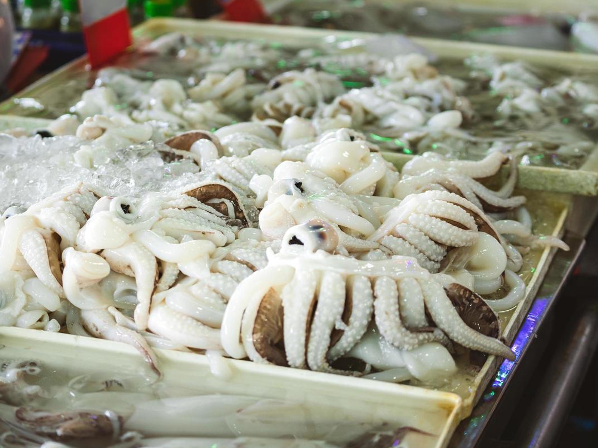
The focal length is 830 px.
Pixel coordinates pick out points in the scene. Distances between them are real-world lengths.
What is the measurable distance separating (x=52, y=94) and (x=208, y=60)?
809 mm

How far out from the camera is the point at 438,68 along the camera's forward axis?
13.1 ft

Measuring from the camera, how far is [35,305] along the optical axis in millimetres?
1964

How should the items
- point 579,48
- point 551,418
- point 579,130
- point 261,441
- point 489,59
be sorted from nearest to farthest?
point 261,441, point 551,418, point 579,130, point 489,59, point 579,48

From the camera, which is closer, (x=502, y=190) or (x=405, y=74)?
(x=502, y=190)

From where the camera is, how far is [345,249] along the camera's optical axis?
1941 mm

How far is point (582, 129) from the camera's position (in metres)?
3.17

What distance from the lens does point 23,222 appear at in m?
1.96

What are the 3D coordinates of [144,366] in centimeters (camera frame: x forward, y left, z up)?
(183, 34, -32)

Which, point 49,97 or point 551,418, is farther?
point 49,97

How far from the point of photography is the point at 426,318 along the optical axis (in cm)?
180

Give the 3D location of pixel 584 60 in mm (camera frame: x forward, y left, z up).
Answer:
(3945, -1319, 755)

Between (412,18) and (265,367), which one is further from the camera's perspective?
(412,18)

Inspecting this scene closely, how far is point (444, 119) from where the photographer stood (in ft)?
10.1

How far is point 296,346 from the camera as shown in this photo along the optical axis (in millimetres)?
1741

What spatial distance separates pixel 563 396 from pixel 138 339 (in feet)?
4.02

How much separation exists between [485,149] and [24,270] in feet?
5.52

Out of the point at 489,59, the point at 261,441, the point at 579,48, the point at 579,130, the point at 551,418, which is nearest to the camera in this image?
the point at 261,441

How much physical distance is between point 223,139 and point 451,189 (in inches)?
29.7

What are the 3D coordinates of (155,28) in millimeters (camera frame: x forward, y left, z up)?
(4566, 788, 1076)

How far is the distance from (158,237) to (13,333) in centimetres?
41

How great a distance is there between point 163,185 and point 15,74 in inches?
87.5

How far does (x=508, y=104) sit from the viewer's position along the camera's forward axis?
3402 mm
